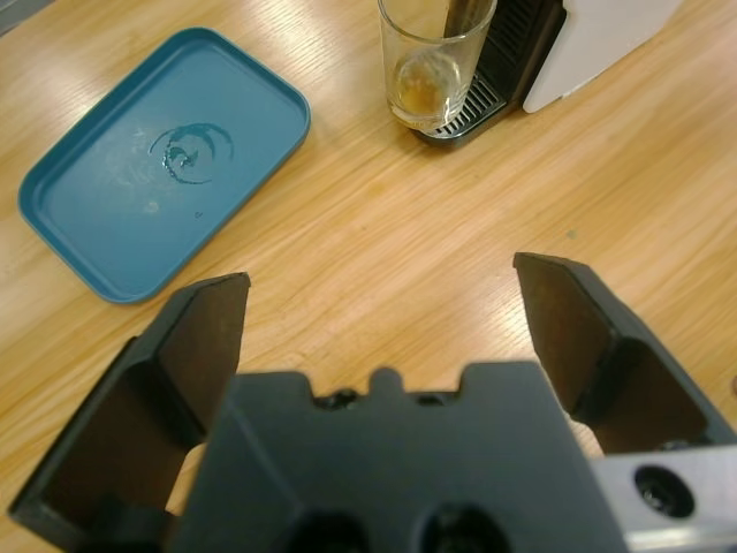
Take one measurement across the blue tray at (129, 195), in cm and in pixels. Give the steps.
Physical span ~ 24.1 cm
Edge pixels: (64, 261), (257, 63)
Span in pixels = sqrt((257 - 64)**2 + (261 - 63)**2) = 277 px
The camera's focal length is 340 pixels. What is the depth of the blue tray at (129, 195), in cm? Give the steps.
Distance = focal length * physical span / span in pixels = 340 * 24.1 / 277 = 29.6 cm
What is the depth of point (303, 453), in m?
0.04
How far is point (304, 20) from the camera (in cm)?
33.0
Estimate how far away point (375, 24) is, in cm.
32.8
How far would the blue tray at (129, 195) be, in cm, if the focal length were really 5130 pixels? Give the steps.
Distance = focal length * physical span / span in pixels = 5130 * 24.1 / 277 = 446.3 cm
